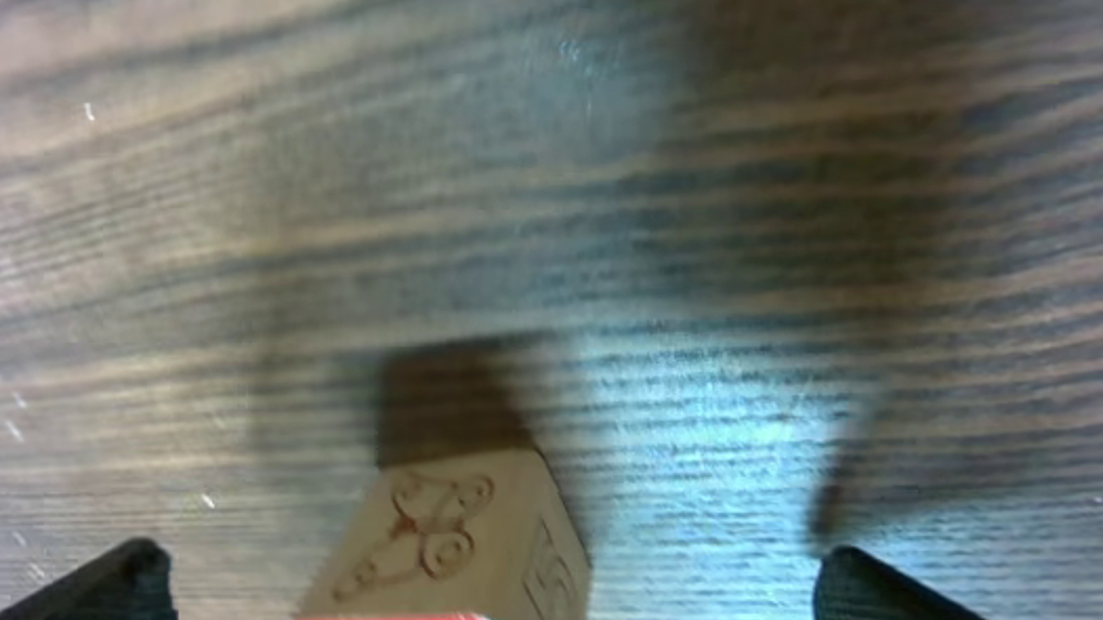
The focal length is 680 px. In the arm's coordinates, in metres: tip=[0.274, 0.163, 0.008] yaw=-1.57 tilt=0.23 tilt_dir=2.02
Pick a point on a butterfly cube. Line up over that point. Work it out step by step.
Butterfly cube: at (442, 612)
Spot straight below the gripper: (507, 579)
Offset right in the picture ≈ -0.006 m
Offset up in the picture ≈ 0.006 m (measured parallel to the ground, though from here the point appears below the landing spot)
Picture right, in the arm's axes = (cos(yaw), sin(yaw)) = (cos(-1.57), sin(-1.57)) = (0.001, -1.000)
Picture up, in the arm's axes = (-sin(yaw), cos(yaw)) = (1.000, 0.001)
Move = offset right × picture right + offset up × picture up = -0.006 × (0.001, -1.000) + 0.006 × (1.000, 0.001) = (0.006, 0.006) m
Goal = tip + move = (0.274, 0.163) + (0.006, 0.006) = (0.280, 0.169) m
Distance to move = √(0.006² + 0.006²) = 0.008 m
Lined up before moving (within 0.02 m)? 0.008 < 0.02, so yes
